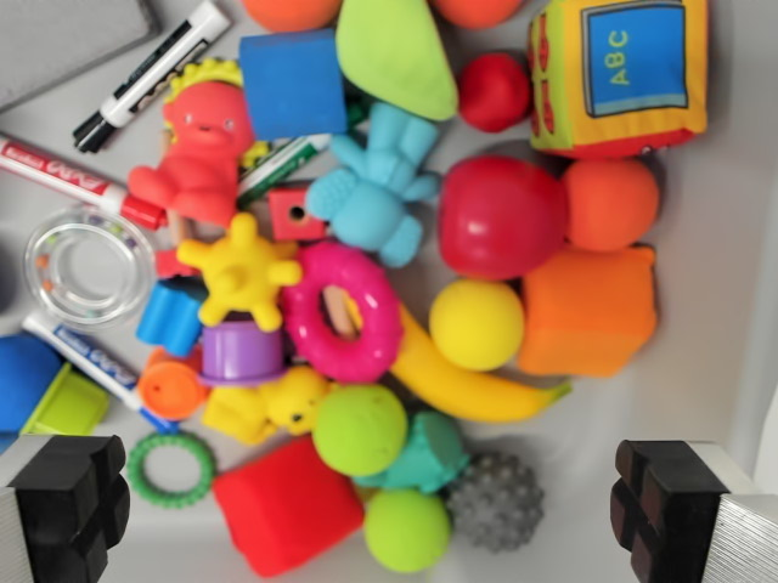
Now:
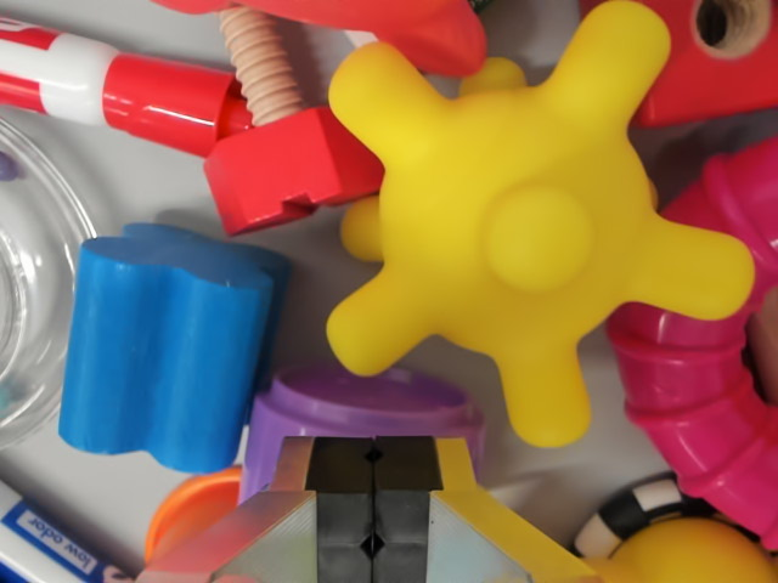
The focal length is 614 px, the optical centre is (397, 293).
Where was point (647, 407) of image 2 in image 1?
[292, 324]
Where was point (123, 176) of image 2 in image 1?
[122, 229]
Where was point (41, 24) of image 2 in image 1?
[100, 178]
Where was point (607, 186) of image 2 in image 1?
[254, 258]
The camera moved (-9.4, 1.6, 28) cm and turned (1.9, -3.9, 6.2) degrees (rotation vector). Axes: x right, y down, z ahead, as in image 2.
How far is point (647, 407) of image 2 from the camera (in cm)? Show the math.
Same point in image 1: (292, 324)
Lens distortion: small
Corrected for the turn = (292, 324) rotated by (-1.9, 3.9, -6.2) degrees = (339, 353)
Disparity in x = 339 - 647 = -308 px
Pixels from centre = 339 - 397 = -58 px
Depth = (focal length × move right - pixels from centre × move ahead) / disparity = (614 × (-9.4) - (-58) × 28) / (-308) = (-5771.6 - (-1624)) / (-308) = -4147.6 / (-308) = 13.5 cm
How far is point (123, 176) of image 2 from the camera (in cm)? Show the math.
Same point in image 1: (122, 229)
Lens distortion: small
Corrected for the turn = (122, 229) rotated by (-1.9, 3.9, -6.2) degrees = (167, 278)
Disparity in y = 278 - 176 = 102 px
Pixels from centre = 278 - 293 = -15 px
Depth = (focal length × move down - pixels from centre × move ahead) / disparity = (614 × 1.6 - (-15) × 28) / 102 = (982.4 - (-420)) / 102 = 1402.4 / 102 = 13.7 cm
